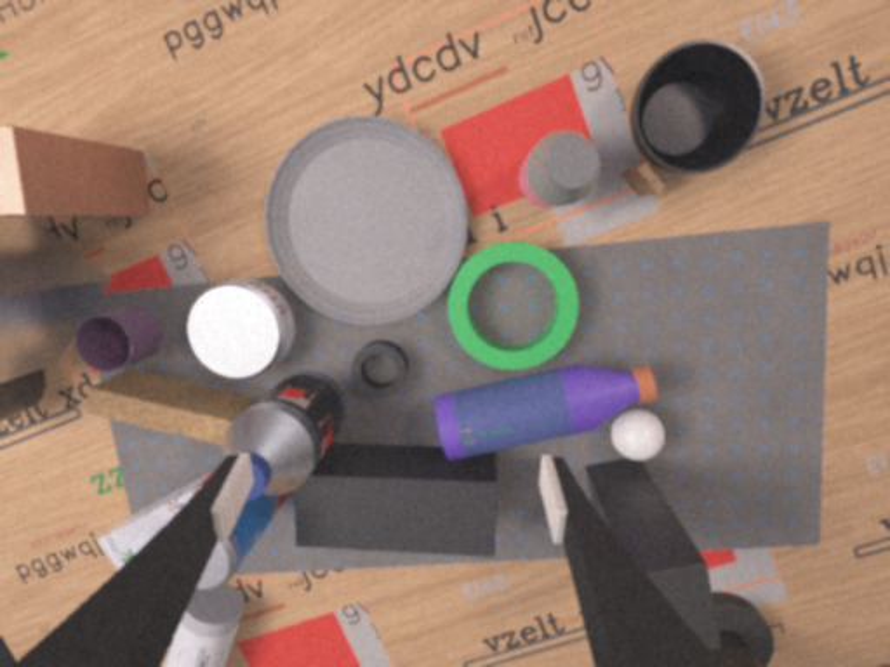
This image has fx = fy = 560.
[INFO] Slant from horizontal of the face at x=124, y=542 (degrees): 0 degrees
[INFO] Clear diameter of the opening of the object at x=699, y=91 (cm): 8.6 centimeters
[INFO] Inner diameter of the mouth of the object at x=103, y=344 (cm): 4.7 centimeters
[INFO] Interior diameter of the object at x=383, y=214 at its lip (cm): 16.7 centimeters
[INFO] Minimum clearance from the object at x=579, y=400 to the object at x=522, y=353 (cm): 0.6 centimeters
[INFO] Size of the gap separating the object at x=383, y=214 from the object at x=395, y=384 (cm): 1.6 centimeters
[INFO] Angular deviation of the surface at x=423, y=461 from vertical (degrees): 0 degrees
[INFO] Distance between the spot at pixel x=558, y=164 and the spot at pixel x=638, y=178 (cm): 11.1 centimeters
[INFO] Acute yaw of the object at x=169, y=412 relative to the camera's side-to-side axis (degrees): 13 degrees
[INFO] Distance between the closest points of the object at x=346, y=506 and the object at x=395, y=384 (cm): 5.1 centimeters
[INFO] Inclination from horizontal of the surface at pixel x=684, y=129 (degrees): 0 degrees
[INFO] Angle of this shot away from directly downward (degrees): 12 degrees
